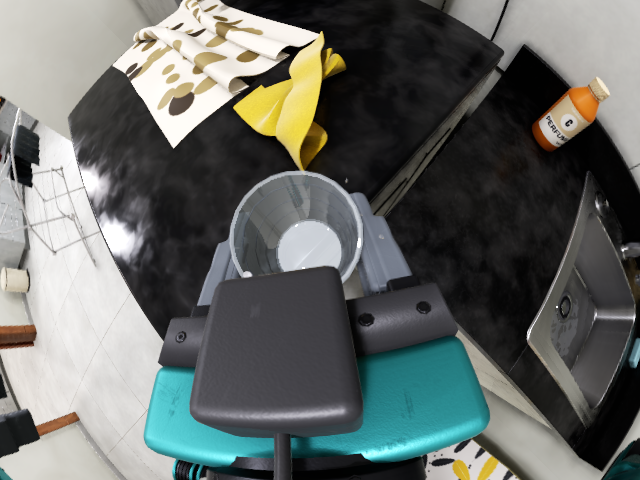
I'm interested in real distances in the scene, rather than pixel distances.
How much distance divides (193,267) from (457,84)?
1.301 feet

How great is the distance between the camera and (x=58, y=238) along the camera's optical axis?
4.346ft

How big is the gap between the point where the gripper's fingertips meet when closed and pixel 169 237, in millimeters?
171

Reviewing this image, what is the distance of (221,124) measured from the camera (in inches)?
10.01

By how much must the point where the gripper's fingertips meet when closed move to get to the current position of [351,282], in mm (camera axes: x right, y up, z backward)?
(161, -214, -989)

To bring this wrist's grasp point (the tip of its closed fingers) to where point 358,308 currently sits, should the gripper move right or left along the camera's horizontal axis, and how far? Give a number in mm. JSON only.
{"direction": "right", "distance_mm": 23}

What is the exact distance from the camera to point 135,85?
0.29 metres

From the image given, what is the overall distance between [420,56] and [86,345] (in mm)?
2390

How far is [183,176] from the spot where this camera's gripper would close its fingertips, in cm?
18.0

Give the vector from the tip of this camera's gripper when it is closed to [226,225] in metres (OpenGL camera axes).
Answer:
(-0.081, 0.002, -0.075)

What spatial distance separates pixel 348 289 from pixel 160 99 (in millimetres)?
1046

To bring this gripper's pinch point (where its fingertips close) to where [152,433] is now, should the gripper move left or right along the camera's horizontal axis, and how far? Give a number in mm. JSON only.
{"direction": "left", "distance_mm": 35}

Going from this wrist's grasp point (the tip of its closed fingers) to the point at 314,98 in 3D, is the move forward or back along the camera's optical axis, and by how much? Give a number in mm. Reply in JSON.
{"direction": "forward", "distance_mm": 43}

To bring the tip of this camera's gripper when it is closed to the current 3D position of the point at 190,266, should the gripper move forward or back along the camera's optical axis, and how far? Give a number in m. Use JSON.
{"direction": "forward", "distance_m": 0.070}

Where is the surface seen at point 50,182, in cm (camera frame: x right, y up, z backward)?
(-296.9, 63.4, -146.3)

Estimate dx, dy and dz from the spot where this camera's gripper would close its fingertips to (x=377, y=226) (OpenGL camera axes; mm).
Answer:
(39, -6, 41)

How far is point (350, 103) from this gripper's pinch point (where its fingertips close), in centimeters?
17.6

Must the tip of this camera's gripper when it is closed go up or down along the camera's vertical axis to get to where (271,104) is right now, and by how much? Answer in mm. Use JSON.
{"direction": "up", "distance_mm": 144}

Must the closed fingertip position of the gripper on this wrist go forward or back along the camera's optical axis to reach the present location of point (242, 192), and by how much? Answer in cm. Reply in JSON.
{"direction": "forward", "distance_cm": 8.0}

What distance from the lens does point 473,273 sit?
0.30 metres
